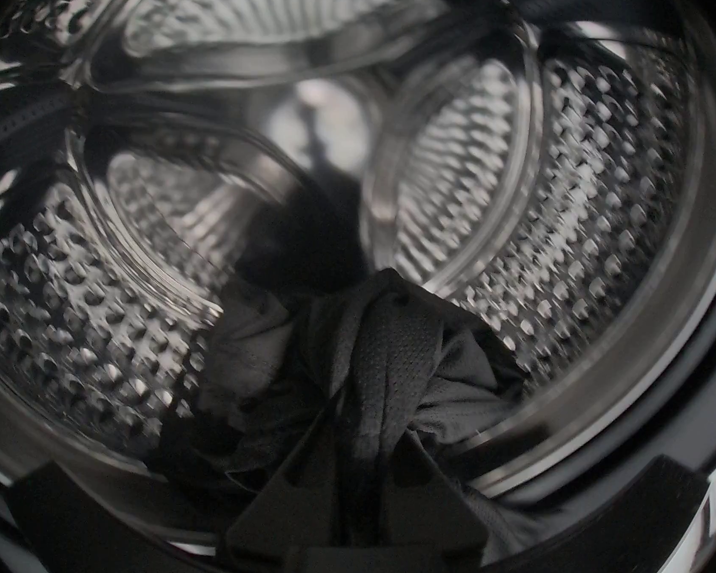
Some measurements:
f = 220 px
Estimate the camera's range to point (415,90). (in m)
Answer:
0.135 meters.
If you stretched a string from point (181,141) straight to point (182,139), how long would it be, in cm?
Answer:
0.3 centimeters.
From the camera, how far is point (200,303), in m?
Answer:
0.234 meters.
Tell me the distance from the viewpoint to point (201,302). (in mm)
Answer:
234 millimeters.
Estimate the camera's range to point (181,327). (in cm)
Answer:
20.7 centimeters.
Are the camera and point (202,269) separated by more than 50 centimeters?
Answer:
No.
